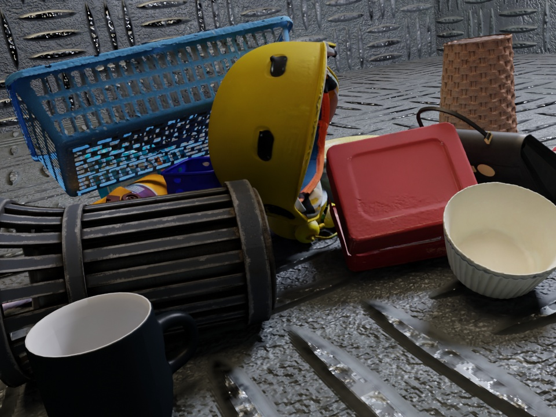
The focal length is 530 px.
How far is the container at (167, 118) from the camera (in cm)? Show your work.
Opposite edges: (5, 86), (292, 26)
Actual size ~ 41.0 cm
Size in the image = sqrt((292 - 5)**2 + (86 - 26)**2) = 293 px
Distance from the camera = focal length * actual size / size in the image = 530 * 41.0 / 293 = 74.2 cm
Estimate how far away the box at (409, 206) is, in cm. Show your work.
Opposite edges: (331, 210), (476, 180)
Actual size ~ 16.8 cm
Size in the image = sqrt((476 - 331)**2 + (210 - 180)**2) = 148 px
Distance from the camera = focal length * actual size / size in the image = 530 * 16.8 / 148 = 60.2 cm
